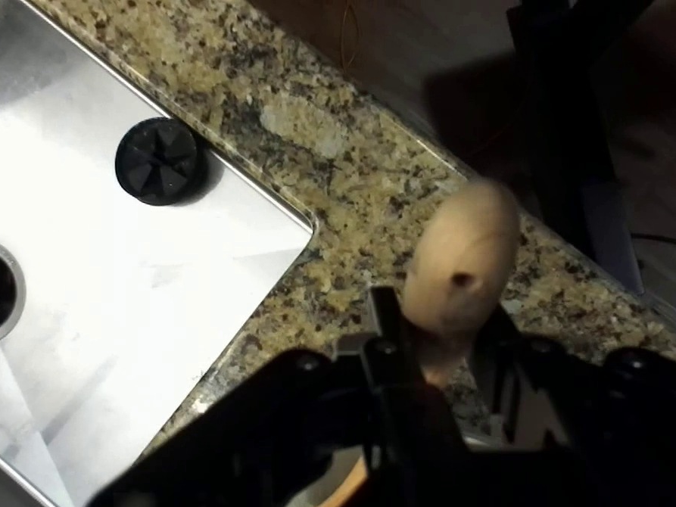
Quick one: is the black stopper under 20 centimetres wide? Write 1 for yes and 0 for no. 1
Looking at this photo, what's the depth of the black stopper? Answer in cm. Say it as you would aloud. Fifty-two centimetres.
